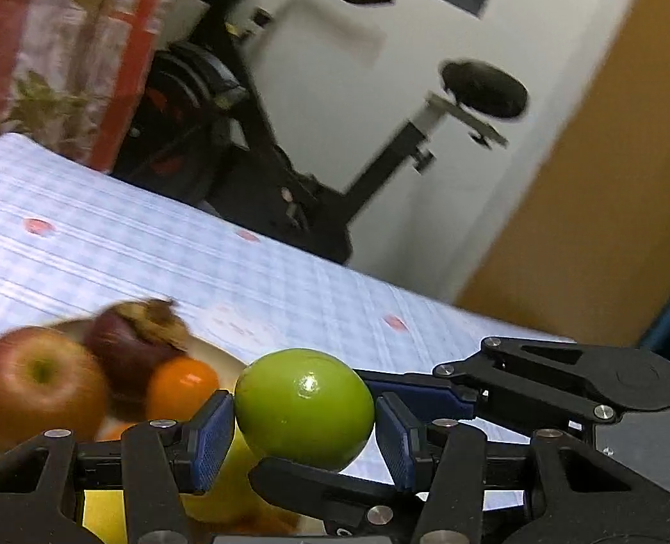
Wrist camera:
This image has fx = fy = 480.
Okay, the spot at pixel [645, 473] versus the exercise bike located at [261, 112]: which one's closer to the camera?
The spot at pixel [645, 473].

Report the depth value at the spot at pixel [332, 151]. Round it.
~137 cm.

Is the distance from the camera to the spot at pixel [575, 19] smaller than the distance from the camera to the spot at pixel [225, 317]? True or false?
False.

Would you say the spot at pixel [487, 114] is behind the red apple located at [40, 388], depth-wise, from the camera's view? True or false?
True.

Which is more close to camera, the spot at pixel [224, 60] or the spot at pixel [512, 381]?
The spot at pixel [512, 381].

